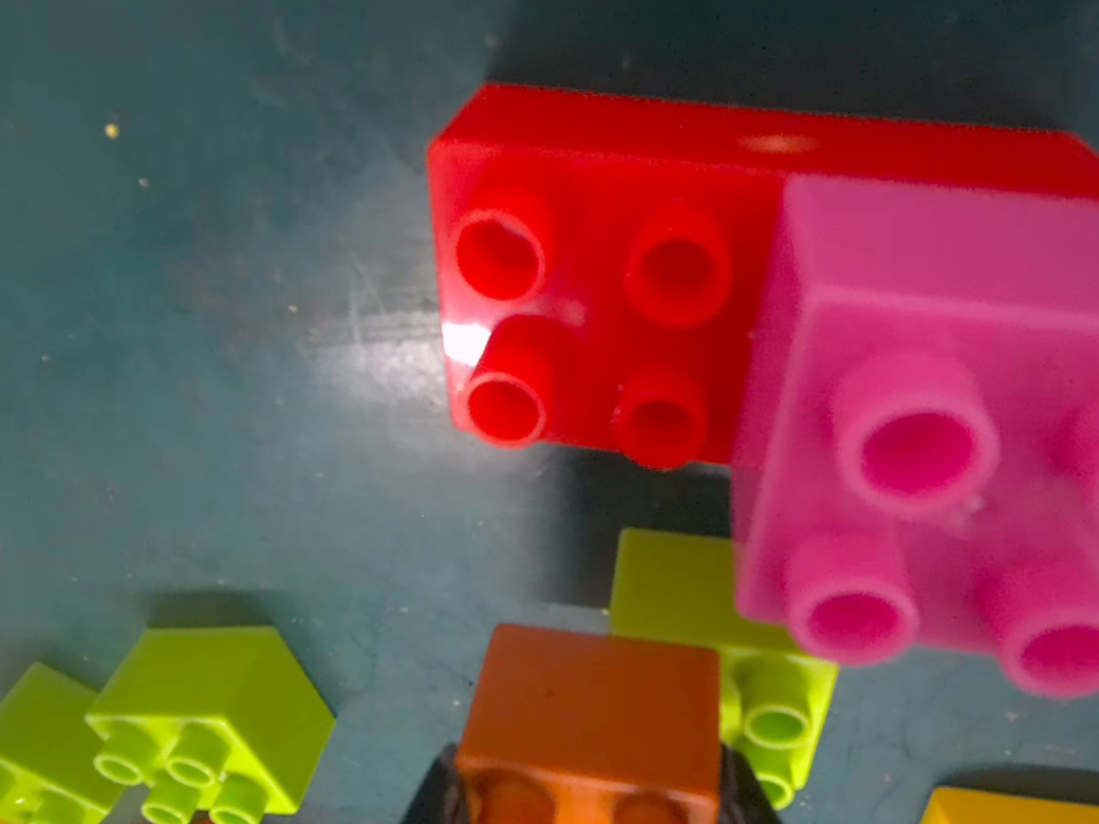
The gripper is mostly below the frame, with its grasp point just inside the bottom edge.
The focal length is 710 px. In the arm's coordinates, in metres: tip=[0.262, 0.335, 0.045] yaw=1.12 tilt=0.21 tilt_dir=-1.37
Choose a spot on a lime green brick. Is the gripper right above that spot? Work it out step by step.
Lime green brick: pixel (672, 587)
Spot straight below the gripper: (567, 801)
Gap right in the image ≈ 0.011 m
Gap up in the image ≈ 0.018 m
Image right, in the arm's axes = (cos(yaw), sin(yaw)) = (cos(1.12), sin(1.12)) = (0.436, 0.900)
Image up, in the arm's axes = (-sin(yaw), cos(yaw)) = (-0.900, 0.436)
Move = gap right * image right + gap up * image up = 0.011 * (0.436, 0.900) + 0.018 * (-0.900, 0.436) = (-0.011, 0.018) m
Target = tip + move = (0.262, 0.335) + (-0.011, 0.018) = (0.251, 0.353) m
Length of the move = sqrt((-0.011)^2 + 0.018^2) = 0.021 m
Lined up (within 0.02 m)? 0.021 >= 0.02, so no
